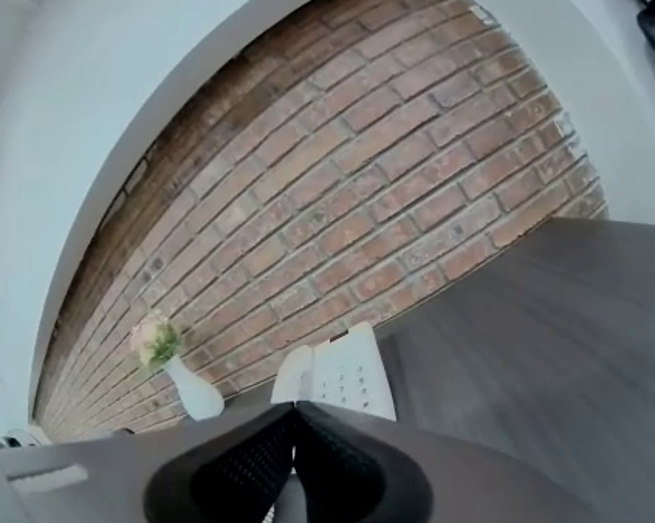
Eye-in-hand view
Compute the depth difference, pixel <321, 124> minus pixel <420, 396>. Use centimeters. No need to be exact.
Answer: 22 cm
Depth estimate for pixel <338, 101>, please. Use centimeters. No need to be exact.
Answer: 48 cm
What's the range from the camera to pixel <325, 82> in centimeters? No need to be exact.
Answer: 47 cm
